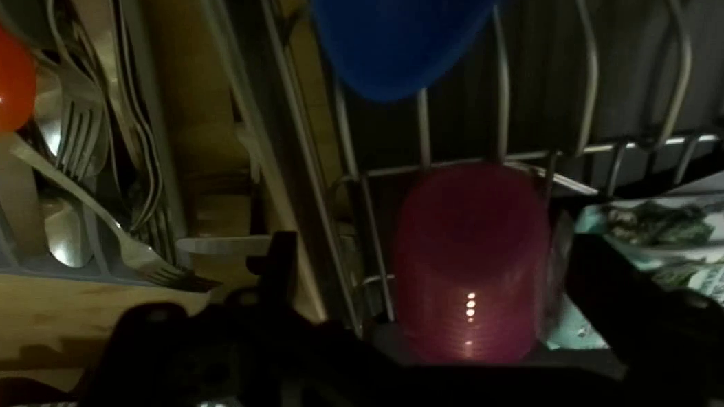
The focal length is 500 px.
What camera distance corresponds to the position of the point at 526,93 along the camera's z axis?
24.5cm

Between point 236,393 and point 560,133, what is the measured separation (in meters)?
0.207

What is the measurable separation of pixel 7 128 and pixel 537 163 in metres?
0.267

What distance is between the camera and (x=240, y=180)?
1.068 ft

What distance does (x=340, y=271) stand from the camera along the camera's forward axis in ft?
0.859

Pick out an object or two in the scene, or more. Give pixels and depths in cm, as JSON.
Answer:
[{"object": "glossy snack packet", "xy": [693, 230], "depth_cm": 22.8}, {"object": "round magenta plastic cup", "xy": [473, 262], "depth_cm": 19.0}]

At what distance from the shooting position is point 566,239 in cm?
23.5

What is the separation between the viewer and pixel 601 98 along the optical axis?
0.806 ft

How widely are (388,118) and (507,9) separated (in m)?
0.069

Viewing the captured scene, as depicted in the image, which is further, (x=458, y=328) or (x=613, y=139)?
(x=613, y=139)

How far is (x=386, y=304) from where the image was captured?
33.1 centimetres

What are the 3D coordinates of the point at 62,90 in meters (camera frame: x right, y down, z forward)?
(-0.160, -0.061, 0.261)

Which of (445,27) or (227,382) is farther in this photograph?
(445,27)

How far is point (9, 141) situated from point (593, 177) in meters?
0.314

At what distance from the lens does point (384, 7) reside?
0.519ft

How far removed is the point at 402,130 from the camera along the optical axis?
9.71 inches

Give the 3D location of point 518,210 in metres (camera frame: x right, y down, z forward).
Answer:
(0.059, 0.002, 0.196)

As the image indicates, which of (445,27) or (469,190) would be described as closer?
(445,27)
